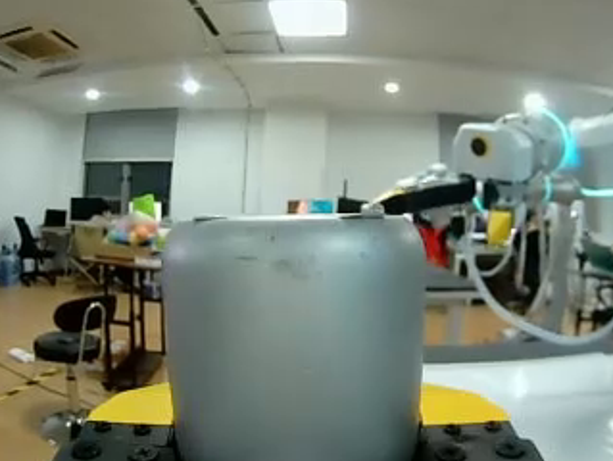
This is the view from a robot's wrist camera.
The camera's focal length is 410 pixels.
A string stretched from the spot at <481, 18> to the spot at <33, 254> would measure 17.8 ft.
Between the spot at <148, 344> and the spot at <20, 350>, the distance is 3.2 ft.
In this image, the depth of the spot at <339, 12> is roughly 9.4 ft.
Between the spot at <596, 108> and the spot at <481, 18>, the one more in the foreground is the spot at <481, 18>.
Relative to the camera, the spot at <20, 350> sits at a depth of 7.2 ft.
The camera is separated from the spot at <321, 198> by 16.9 ft.
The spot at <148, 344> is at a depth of 9.1 ft.
